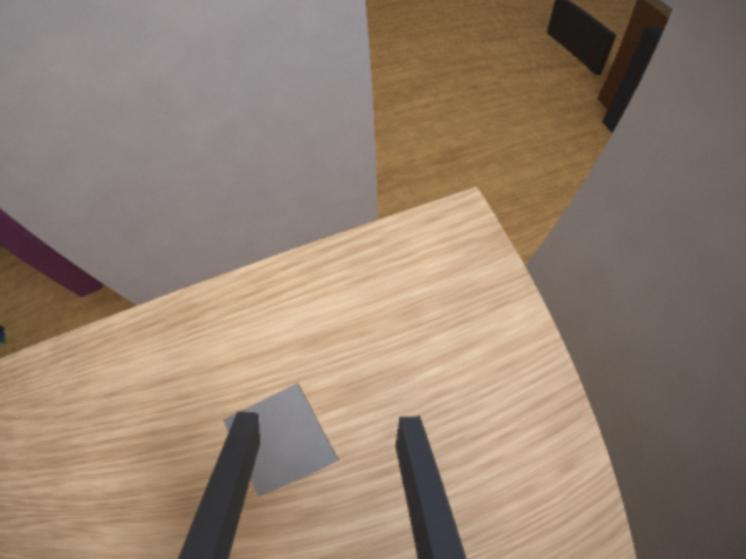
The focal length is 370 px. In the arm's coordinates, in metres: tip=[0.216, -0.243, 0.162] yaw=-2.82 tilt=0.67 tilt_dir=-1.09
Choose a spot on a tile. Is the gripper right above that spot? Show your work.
Tile: pixel (287, 441)
Where the gripper would land, going straight down: (357, 429)
Offset right in the picture: about -0.057 m
Offset up in the picture: about -0.012 m
Picture right, in the arm's axes = (cos(yaw), sin(yaw)) = (cos(-2.82), sin(-2.82)) = (-0.949, -0.316)
Picture up, in the arm's axes = (-sin(yaw), cos(yaw)) = (0.316, -0.949)
Move = offset right * picture right + offset up * picture up = -0.057 * (-0.949, -0.316) + (-0.012) * (0.316, -0.949) = (0.050, 0.029) m
New position = tip + move = (0.216, -0.243) + (0.050, 0.029) = (0.266, -0.214) m
Length of the move = sqrt(0.050^2 + 0.029^2) = 0.058 m
Lined up (within 0.02 m)? 0.058 >= 0.02, so no
